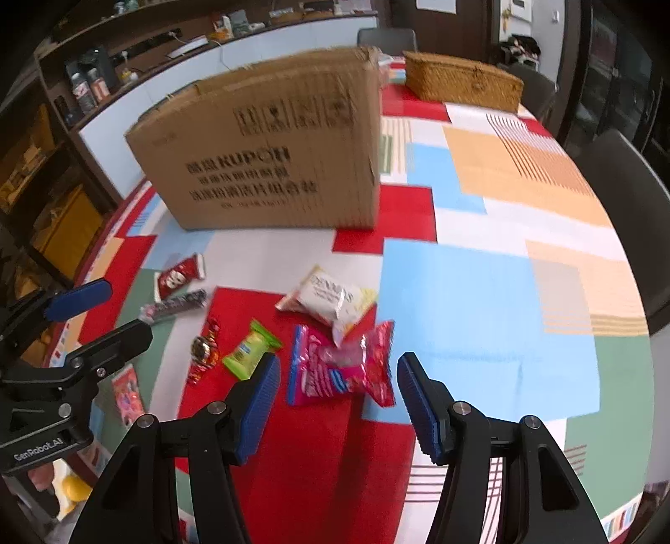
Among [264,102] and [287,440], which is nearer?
[264,102]

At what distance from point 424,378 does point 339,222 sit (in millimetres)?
171

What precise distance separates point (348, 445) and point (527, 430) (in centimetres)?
12.2

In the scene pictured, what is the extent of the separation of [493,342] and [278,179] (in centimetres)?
21.4

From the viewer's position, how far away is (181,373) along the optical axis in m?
0.188

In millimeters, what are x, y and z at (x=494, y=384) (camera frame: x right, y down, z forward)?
(114, 70, 154)

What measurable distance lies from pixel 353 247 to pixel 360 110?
0.123 m

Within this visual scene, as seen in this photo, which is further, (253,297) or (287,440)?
(253,297)

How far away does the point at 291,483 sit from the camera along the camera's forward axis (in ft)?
0.453

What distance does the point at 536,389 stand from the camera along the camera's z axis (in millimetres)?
145

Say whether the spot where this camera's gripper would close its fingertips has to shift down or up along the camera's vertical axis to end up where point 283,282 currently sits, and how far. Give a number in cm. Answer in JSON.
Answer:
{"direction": "up", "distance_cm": 4.2}

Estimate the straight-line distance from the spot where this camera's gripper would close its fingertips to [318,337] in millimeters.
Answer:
49

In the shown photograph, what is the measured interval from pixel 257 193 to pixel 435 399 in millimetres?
207

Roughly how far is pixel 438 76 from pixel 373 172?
1.354 feet

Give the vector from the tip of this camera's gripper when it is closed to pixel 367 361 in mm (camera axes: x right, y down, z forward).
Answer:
(16, 9, 25)

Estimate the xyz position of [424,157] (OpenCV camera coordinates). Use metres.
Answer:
(0.112, -0.171, 0.293)

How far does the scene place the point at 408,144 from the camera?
12.28 inches

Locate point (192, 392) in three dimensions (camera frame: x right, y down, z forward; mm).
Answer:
(-122, 87, 178)

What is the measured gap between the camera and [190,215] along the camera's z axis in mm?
245

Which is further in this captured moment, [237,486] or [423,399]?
[237,486]

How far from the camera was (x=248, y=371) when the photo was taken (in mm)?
176

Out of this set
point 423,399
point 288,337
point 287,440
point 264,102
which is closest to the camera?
point 423,399

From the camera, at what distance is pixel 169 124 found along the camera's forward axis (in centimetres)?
14.2

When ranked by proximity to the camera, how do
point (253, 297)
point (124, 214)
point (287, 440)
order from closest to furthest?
point (287, 440)
point (253, 297)
point (124, 214)

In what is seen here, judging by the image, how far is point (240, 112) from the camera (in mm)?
138

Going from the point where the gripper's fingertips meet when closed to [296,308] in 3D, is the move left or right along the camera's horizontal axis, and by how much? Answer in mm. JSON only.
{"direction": "left", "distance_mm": 33}

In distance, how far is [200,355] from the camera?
0.182m
